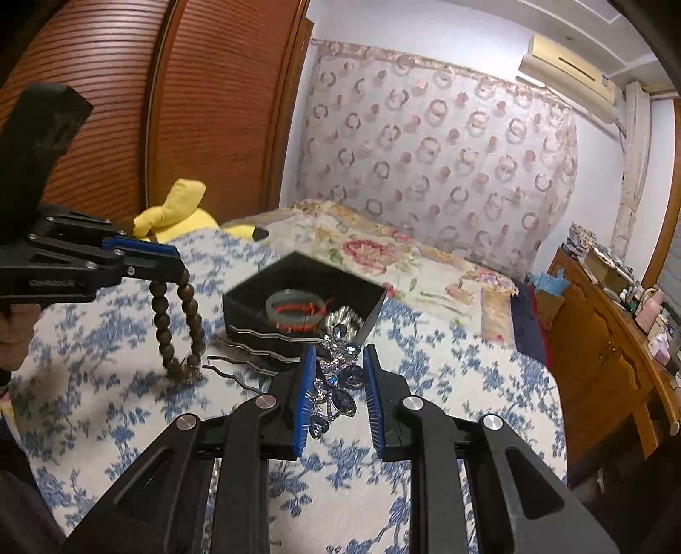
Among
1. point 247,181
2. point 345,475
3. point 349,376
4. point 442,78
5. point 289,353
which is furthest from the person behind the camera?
point 442,78

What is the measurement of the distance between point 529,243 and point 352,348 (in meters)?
2.169

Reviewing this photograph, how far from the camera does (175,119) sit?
653mm

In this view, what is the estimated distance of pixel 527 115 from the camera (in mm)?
1257

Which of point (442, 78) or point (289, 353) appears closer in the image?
point (289, 353)

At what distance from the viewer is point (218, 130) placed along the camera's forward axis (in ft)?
2.845

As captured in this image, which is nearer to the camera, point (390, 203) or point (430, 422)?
point (430, 422)

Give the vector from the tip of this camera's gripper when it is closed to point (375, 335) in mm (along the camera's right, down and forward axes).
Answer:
(43, 21, 181)

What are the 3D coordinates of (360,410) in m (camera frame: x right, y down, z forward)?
(0.020, 0.112, 0.222)

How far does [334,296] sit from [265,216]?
1.037 metres

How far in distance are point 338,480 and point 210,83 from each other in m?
1.180

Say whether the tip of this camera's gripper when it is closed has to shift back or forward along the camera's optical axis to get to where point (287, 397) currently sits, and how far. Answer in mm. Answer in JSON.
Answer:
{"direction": "back", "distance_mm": 45}

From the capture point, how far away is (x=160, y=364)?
211mm

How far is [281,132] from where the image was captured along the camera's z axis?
1.303 metres

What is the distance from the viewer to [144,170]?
0.662 m

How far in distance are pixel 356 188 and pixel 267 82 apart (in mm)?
1269

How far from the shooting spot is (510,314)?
974 millimetres

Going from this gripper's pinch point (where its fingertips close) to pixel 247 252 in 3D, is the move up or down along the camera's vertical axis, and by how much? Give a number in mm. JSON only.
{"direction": "up", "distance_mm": 94}

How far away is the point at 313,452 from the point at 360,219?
1.393m

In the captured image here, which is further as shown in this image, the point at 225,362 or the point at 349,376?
the point at 225,362

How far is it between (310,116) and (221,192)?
141.6 cm

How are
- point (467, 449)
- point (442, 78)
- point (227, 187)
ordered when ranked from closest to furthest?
point (467, 449)
point (227, 187)
point (442, 78)

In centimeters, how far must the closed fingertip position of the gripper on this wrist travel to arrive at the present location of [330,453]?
11.1

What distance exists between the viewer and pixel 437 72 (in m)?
1.402

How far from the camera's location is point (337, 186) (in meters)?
2.161

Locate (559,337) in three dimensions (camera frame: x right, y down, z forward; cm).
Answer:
(143.5, 32.7, 123.8)

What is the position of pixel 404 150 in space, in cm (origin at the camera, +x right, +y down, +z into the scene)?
(51.7, -107.1, 181.3)
